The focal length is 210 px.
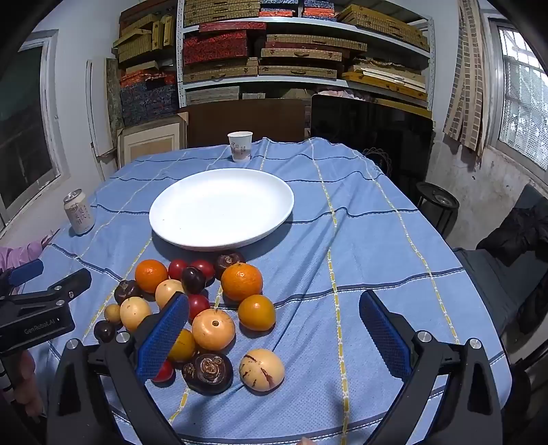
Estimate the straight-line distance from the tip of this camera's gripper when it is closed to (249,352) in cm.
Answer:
8.2

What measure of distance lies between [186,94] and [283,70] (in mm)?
706

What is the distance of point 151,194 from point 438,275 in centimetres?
60.6

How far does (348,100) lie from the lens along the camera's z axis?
112.1cm

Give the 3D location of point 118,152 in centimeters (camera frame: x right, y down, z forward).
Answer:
(-126.8, -65.3, 126.1)

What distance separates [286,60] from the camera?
1071mm

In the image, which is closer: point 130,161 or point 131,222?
point 131,222

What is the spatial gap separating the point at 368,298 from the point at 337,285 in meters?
0.160

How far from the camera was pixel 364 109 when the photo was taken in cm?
114.7

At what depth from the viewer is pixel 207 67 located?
104.1 cm

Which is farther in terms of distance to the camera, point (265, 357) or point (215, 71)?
point (215, 71)

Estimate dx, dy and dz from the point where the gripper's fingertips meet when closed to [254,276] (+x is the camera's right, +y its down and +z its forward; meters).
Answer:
(-0.024, 0.009, 0.093)

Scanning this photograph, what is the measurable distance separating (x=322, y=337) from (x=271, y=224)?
192 mm

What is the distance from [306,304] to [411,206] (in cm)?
32.4

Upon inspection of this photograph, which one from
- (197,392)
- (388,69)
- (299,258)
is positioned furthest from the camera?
(388,69)

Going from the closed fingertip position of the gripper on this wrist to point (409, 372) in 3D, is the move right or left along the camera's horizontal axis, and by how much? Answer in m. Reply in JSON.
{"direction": "right", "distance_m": 0.044}

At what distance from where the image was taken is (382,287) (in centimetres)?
24.2

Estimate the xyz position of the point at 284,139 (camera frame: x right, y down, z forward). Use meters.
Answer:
(0.064, -0.647, 1.360)

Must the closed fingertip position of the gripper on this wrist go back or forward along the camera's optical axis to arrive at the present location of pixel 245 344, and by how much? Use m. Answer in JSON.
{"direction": "forward", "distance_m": 0.062}

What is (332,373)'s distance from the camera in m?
0.163

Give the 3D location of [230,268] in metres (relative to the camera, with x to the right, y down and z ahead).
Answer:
(-0.049, 0.039, 0.227)

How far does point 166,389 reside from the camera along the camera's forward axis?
0.470 ft

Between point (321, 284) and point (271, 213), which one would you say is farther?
point (271, 213)

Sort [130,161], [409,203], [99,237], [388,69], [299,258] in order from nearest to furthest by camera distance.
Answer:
[299,258], [99,237], [409,203], [388,69], [130,161]

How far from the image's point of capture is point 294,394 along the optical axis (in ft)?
0.483

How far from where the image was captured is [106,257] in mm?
277

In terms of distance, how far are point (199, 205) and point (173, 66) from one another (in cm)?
197.6
